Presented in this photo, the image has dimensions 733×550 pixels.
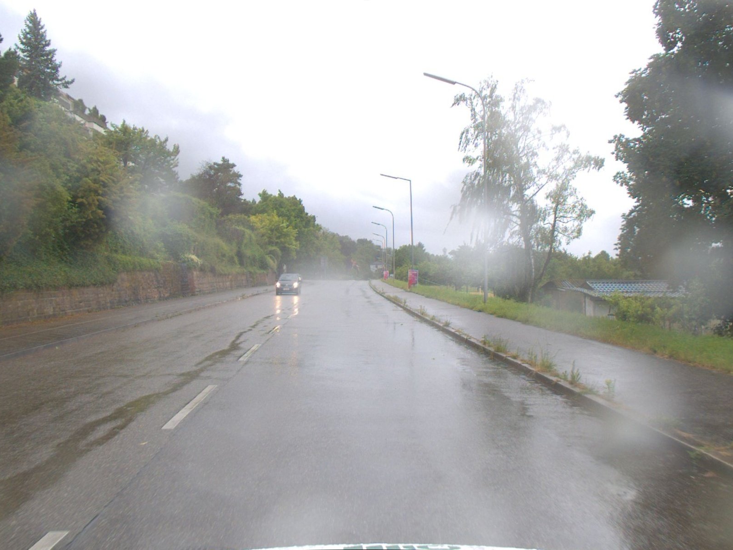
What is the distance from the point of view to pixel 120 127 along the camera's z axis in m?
60.4

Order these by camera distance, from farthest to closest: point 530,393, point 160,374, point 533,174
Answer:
point 533,174, point 160,374, point 530,393

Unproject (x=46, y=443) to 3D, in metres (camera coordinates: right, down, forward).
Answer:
(-2.94, 1.47, 6.78)

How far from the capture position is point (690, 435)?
660 centimetres

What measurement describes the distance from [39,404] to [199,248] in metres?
44.5

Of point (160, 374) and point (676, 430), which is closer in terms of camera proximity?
point (676, 430)

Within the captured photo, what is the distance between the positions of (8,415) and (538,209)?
43.4 metres

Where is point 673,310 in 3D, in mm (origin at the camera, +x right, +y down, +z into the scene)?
(12340, 1362, 29814)

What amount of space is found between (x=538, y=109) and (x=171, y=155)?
95.6ft

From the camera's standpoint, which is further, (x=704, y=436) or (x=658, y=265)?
(x=658, y=265)

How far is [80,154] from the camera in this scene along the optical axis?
2596cm

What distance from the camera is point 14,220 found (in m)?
19.2

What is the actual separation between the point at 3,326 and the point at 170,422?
46.3ft

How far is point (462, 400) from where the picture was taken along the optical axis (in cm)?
906

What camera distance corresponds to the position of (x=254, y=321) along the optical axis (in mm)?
22981

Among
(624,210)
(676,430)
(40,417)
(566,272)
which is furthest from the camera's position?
(566,272)

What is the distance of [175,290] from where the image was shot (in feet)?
134

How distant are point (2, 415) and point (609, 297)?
31833mm

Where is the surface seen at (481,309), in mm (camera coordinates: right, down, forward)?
(4169, 1191, 26794)

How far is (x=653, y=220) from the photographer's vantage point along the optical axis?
18305 millimetres

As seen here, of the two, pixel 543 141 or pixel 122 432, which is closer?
pixel 122 432

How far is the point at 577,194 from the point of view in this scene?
167 feet

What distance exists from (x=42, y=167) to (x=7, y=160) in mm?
3404
